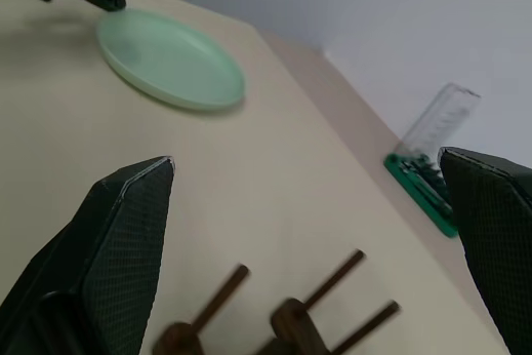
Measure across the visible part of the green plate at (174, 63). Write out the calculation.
Physical size ~ 19.3 cm
Edges: (98, 25), (242, 97)
Size in the image = sqrt((242 - 98)**2 + (97 - 25)**2) = 161 px
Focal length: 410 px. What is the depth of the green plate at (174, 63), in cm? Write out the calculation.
Distance from the camera = focal length * physical size / size in the image = 410 * 19.3 / 161 = 49.1 cm
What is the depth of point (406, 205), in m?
0.573
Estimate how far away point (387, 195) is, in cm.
56.8
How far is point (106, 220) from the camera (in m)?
0.067
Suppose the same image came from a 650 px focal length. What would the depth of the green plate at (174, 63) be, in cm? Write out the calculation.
Distance from the camera = focal length * physical size / size in the image = 650 * 19.3 / 161 = 77.9 cm
